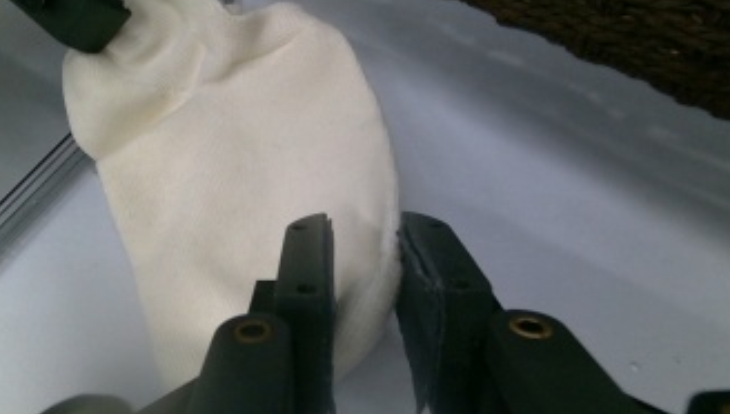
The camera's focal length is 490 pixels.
What distance is there between the sock near x=241, y=181 and the spot at pixel x=58, y=163? Report lengths in mm. Leave out the unit.
89
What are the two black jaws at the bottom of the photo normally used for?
Gripping and picking up objects
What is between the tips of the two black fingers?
The edge of the cream fabric item
Quick one: depth of the spot at pixel x=395, y=299? Report lengths in mm. Leave out the unit.
93
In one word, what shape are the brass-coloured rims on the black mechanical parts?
Round
What's the camera's distance to the sock near x=241, y=181? Report lengths in mm. Leave out the unit.
117
